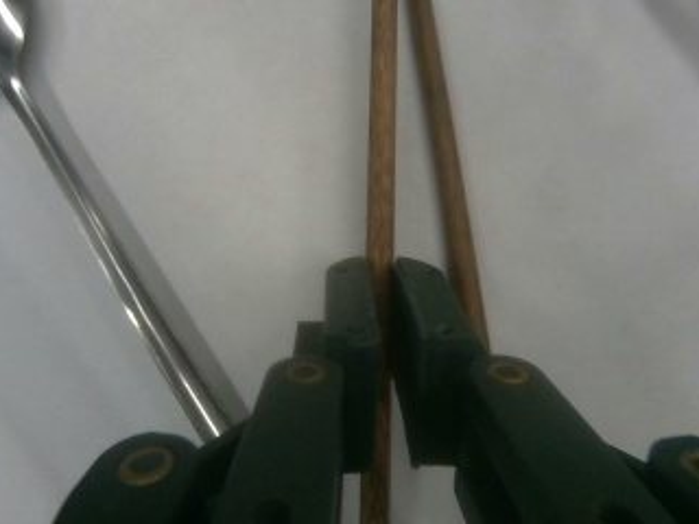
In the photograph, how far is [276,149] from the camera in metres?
0.122

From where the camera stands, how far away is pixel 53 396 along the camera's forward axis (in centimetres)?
11.7

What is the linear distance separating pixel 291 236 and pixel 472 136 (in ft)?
0.175

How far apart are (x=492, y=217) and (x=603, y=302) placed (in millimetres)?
35

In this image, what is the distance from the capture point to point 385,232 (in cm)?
10.9

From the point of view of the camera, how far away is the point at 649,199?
12.2cm

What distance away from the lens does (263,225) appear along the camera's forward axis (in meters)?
0.121

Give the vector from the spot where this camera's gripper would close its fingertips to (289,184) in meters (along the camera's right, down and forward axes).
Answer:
(-0.021, -0.026, 0.009)

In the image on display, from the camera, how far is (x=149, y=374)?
4.64 inches

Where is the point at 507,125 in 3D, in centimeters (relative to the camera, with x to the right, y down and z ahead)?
(4.1, -3.5, 12.3)

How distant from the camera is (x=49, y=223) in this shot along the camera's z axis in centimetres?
12.0

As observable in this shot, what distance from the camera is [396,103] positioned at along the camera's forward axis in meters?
0.123

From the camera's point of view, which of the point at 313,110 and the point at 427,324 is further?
the point at 313,110

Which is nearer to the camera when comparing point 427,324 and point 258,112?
point 427,324

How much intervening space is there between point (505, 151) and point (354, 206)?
0.041 meters

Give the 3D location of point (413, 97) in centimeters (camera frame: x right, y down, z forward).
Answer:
(1.7, -4.3, 12.3)

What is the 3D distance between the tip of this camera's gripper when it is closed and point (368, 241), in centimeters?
1.2

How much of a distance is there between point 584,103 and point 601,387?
72 millimetres

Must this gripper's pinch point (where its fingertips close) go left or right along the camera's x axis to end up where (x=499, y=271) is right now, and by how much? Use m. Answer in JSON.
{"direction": "right", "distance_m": 0.032}

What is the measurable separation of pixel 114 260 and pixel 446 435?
0.093 metres

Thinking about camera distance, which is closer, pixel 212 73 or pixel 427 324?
pixel 427 324

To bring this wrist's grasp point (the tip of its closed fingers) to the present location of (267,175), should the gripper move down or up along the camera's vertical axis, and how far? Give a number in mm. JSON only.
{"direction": "up", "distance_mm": 29}

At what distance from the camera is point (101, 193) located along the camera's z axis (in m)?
0.121

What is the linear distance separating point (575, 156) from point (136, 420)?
0.426ft

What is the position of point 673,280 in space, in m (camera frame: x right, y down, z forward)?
(0.082, 0.005, 0.121)
